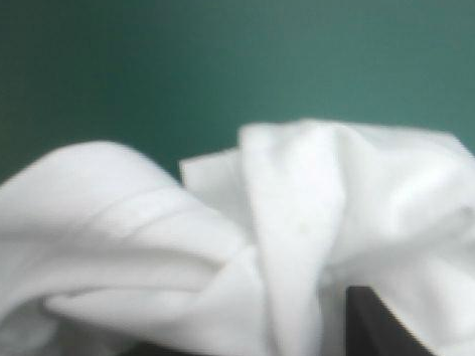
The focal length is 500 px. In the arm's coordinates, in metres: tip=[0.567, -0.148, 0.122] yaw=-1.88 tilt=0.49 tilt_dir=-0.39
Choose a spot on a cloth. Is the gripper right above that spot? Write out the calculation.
Cloth: at (231, 264)
Where the gripper would land: (302, 323)
Error right in the image: about -0.015 m
Error up in the image: about 0.014 m
Image right, in the arm's axes = (cos(yaw), sin(yaw)) = (cos(-1.88), sin(-1.88)) = (-0.304, -0.953)
Image up, in the arm's axes = (-sin(yaw), cos(yaw)) = (0.953, -0.304)
Move = error right * image right + error up * image up = -0.015 * (-0.304, -0.953) + 0.014 * (0.953, -0.304) = (0.018, 0.010) m
Goal = tip + move = (0.567, -0.148) + (0.018, 0.010) = (0.585, -0.138) m
Length of the move = sqrt(0.018^2 + 0.010^2) = 0.021 m
Lined up (within 0.02 m)? 0.021 >= 0.02, so no
